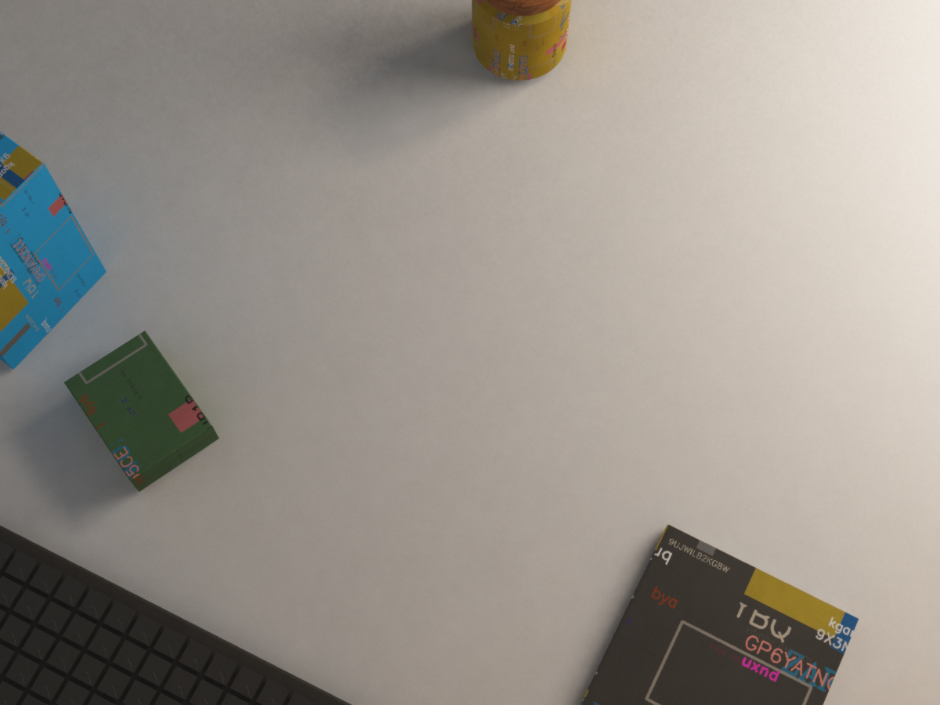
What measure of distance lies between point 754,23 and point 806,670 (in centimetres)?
50.8

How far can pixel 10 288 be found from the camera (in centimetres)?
90.7

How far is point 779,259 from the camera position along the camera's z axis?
1.005 meters

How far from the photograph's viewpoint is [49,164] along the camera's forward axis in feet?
3.398

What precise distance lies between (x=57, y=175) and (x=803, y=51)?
1.914ft

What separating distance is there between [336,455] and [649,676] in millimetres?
259

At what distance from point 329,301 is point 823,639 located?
413 mm

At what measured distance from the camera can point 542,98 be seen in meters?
1.057

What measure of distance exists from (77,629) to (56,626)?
0.014 meters

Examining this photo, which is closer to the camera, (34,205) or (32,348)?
(34,205)

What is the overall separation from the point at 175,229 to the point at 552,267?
0.921ft

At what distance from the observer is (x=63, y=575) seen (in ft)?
2.964

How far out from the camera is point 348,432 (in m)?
0.955

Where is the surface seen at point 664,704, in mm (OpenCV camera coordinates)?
(124, 225, 873)

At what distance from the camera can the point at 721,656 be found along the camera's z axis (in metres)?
0.885

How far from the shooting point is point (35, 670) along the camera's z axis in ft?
2.877

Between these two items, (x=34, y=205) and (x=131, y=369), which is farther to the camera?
(x=131, y=369)

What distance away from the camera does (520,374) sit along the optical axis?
97.1 centimetres

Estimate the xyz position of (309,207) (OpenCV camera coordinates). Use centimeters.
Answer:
(-12.0, -10.9, 102.2)

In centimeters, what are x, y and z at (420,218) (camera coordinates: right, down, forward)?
(-3.7, -9.9, 101.8)
